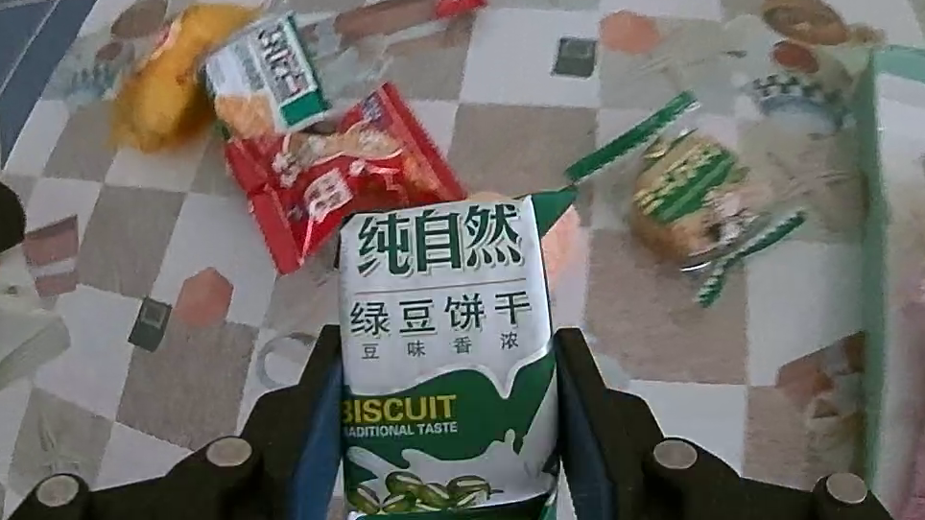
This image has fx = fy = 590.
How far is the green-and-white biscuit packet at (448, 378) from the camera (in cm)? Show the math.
Actual size ≈ 3.8 cm
Edges: (345, 380), (556, 377)
Size in pixels = √((556 - 345)² + (380 - 377)²) = 211 px
Depth = focal length × actual size / size in pixels = 590 × 3.8 / 211 = 10.6 cm
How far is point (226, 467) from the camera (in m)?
0.07
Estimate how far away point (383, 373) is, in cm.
10.1
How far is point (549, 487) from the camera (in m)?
0.10
